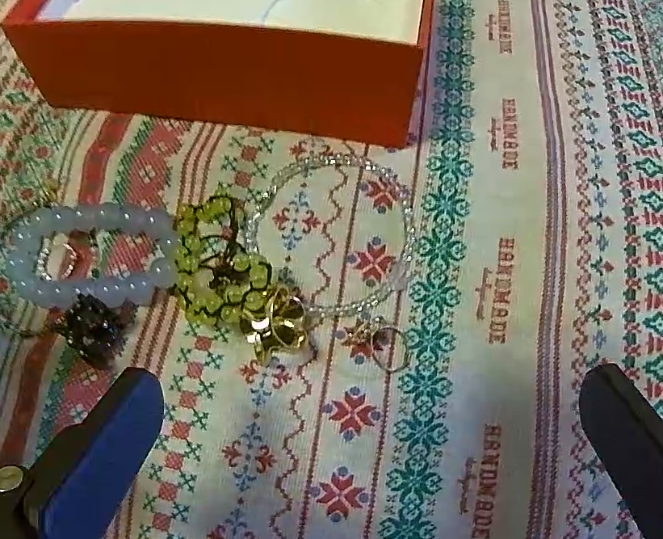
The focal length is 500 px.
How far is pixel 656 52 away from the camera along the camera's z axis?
0.21 metres

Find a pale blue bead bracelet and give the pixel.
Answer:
(94, 253)

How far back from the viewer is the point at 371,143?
196 mm

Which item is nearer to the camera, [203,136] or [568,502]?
[568,502]

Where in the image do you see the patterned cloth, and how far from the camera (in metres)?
[653, 225], 0.176 metres

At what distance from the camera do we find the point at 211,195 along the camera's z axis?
19.0 cm

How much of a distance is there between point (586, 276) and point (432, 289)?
2.39 inches

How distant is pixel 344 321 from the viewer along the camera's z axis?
0.18m

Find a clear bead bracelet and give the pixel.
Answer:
[347, 225]

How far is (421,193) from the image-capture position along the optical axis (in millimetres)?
189

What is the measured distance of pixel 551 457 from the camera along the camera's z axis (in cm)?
15.2

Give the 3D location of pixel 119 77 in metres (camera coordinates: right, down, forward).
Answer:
(-0.090, -0.077, 0.183)

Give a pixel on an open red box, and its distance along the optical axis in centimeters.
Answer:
[227,71], 17.1 centimeters

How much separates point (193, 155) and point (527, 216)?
13.7cm

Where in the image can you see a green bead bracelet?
(209, 266)

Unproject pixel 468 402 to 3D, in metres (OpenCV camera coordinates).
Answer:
(0.046, 0.047, 0.163)

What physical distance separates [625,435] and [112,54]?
0.20m

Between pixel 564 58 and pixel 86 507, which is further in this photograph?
pixel 564 58

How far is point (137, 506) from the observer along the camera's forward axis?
5.94 inches

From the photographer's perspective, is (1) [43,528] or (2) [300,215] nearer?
(1) [43,528]

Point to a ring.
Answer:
(388, 347)

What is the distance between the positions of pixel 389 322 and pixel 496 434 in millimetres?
55

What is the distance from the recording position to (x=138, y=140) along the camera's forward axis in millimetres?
202
